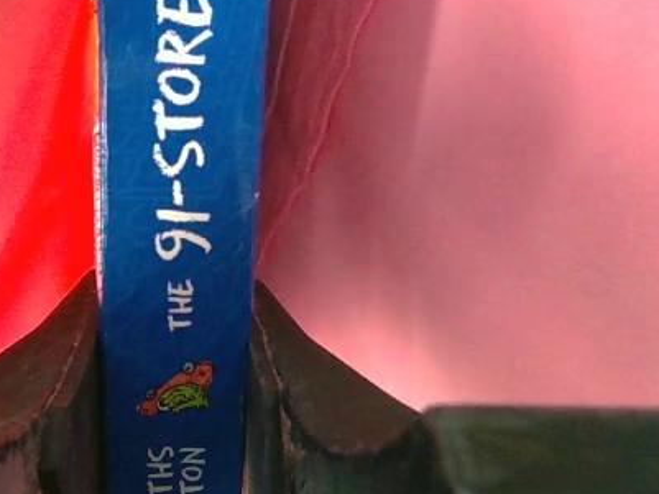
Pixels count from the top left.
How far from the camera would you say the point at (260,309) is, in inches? 4.8 in
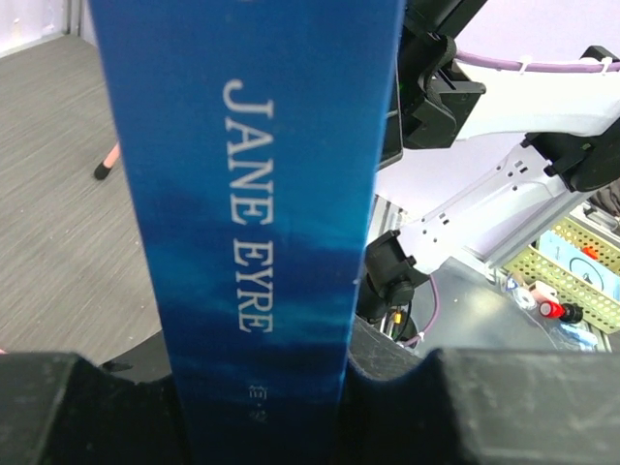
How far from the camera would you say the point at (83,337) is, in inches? 18.2 in
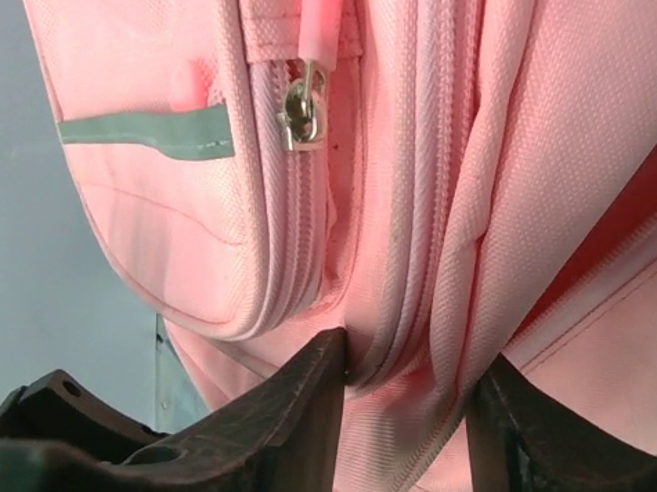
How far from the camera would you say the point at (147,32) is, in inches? 7.3 in
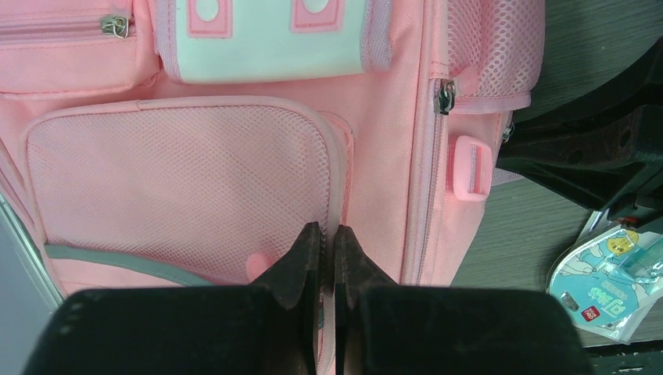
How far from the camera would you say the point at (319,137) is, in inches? 5.4 in
